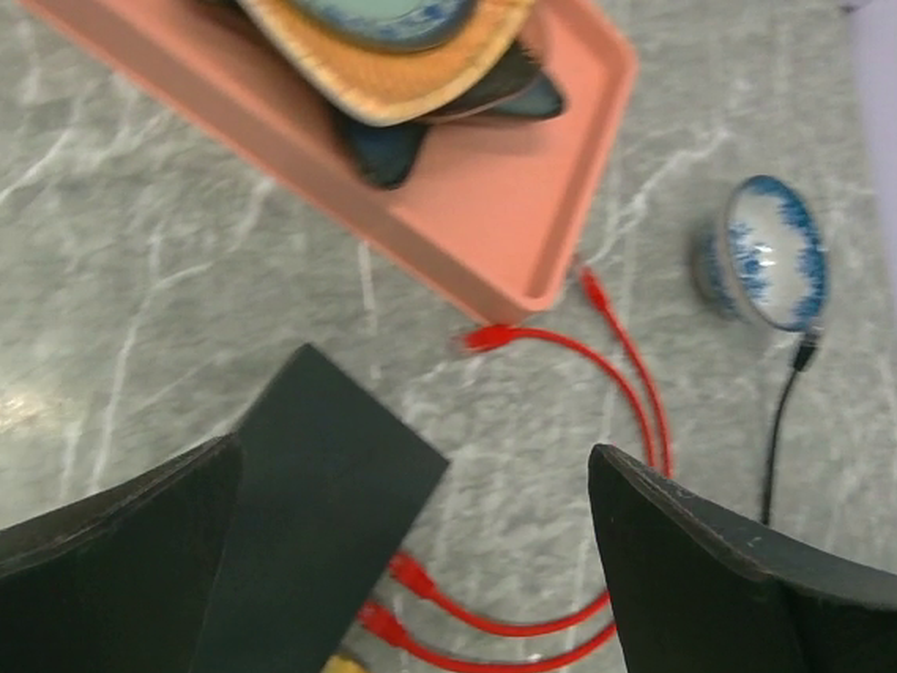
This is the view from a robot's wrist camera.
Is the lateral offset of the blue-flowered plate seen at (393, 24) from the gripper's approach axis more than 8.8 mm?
Yep
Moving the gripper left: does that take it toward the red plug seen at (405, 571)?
Yep
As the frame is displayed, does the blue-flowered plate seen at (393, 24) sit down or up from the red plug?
Up
